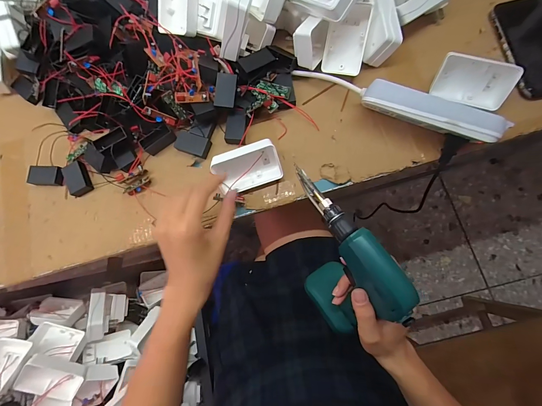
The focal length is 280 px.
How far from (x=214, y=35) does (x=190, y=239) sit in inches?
12.26

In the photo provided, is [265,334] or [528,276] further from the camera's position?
[528,276]

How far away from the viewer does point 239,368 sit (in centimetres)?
46.9

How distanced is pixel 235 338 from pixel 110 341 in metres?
0.256

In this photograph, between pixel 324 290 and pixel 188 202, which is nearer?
pixel 188 202

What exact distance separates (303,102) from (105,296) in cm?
53.0

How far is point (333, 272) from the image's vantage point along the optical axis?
1.281 feet

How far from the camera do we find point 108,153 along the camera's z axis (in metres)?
0.406

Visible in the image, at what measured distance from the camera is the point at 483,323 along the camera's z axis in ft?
3.035

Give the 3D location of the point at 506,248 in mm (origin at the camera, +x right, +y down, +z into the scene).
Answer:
(849, 163, 1007)

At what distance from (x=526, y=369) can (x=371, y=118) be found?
803mm

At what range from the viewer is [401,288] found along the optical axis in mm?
249

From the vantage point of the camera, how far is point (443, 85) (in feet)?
1.287

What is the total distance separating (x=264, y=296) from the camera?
50.5 cm

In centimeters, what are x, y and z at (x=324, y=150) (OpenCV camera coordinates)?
(7.9, -7.7, 40.9)

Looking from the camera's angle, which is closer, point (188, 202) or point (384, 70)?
point (188, 202)

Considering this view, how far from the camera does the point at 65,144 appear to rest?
0.444 m

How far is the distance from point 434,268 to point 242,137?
0.962 metres

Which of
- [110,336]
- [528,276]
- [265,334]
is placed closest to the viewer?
[265,334]

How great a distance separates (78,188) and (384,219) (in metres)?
1.023

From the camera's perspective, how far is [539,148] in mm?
1006

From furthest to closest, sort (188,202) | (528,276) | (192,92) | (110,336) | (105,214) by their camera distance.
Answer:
(528,276), (110,336), (105,214), (192,92), (188,202)

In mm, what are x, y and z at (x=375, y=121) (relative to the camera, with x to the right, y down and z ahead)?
(152, -119, 406)
